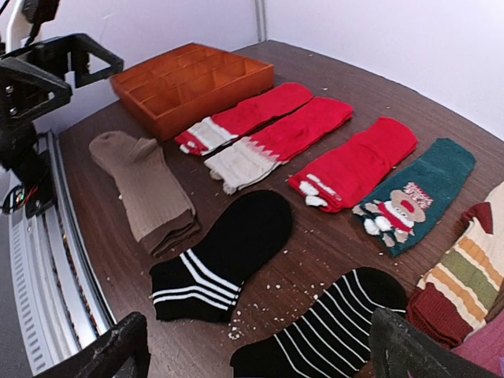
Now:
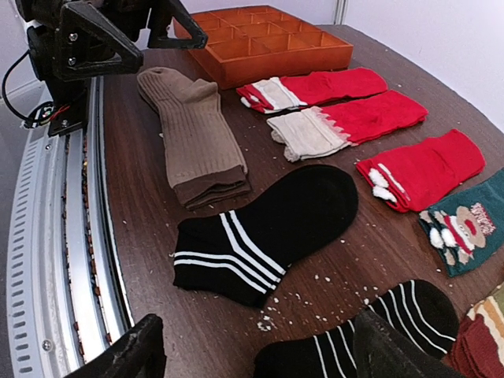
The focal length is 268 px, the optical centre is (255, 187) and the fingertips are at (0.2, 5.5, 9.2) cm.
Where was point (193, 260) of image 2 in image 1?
[166, 296]
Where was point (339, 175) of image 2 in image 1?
[272, 196]
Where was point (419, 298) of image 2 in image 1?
[363, 283]
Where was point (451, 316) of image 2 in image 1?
[398, 292]
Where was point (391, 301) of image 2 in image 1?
[337, 291]
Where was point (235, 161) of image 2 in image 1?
[184, 207]
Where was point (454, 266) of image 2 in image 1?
[394, 247]
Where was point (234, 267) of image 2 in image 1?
[199, 294]
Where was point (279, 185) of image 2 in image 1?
[223, 218]
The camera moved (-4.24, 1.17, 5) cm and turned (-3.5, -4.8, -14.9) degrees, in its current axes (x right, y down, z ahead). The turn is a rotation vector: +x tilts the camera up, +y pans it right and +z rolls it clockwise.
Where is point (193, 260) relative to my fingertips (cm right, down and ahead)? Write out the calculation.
In image 1: (166, 296)
Lens distortion: too large to triangulate
Estimated depth ≈ 21.5 cm
Right of the camera ≈ -5.3 cm
Down from the camera ≈ 6.2 cm
From the fingertips = (right, down, depth) - fingertips = (-5.3, 6.2, 21.5) - (0.2, 5.5, 9.2) = (-5.5, 0.7, 12.3) cm
If I closed now, would that point be between the fingertips? no
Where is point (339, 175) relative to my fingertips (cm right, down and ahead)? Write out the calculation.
In image 1: (272, 196)
Lens distortion: too large to triangulate
Estimated depth ≈ 26.7 cm
Right of the camera ≈ 8.7 cm
Down from the camera ≈ -1.2 cm
From the fingertips = (right, down, depth) - fingertips = (8.7, -1.2, 26.7) - (0.2, 5.5, 9.2) = (8.5, -6.7, 17.5) cm
If I closed now, would that point be between the fingertips? no
